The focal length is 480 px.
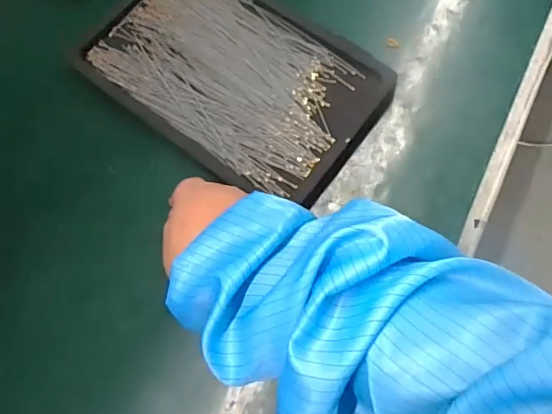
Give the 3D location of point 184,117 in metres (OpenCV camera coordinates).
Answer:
(-0.073, -0.074, 0.393)

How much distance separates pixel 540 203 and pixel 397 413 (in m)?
1.000

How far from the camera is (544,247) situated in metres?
1.030

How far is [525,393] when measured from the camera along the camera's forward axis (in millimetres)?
171

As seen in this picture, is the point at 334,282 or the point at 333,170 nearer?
the point at 334,282

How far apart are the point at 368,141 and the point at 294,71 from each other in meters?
0.250

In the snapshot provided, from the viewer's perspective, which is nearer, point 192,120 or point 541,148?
point 192,120

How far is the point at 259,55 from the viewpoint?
1.296ft

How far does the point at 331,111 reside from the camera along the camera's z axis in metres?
0.380

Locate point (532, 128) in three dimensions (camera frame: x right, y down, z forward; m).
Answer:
(0.603, -0.184, 1.041)

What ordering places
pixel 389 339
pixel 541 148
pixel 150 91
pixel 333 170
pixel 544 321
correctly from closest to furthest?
1. pixel 544 321
2. pixel 389 339
3. pixel 333 170
4. pixel 150 91
5. pixel 541 148

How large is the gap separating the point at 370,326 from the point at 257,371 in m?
0.062

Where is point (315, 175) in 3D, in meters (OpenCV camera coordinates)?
(0.031, -0.025, 0.359)

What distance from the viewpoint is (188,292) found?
0.877 feet

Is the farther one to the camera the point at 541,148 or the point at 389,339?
the point at 541,148

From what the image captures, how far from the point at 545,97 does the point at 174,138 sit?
3.246ft

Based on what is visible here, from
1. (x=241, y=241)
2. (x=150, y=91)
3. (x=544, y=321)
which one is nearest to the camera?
(x=544, y=321)

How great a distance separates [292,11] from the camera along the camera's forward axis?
0.626m

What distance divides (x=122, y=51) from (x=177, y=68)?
5.4 centimetres

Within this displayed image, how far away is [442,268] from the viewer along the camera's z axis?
217 mm

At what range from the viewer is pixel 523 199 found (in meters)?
1.046

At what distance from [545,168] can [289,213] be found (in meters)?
0.996

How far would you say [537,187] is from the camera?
1043 millimetres
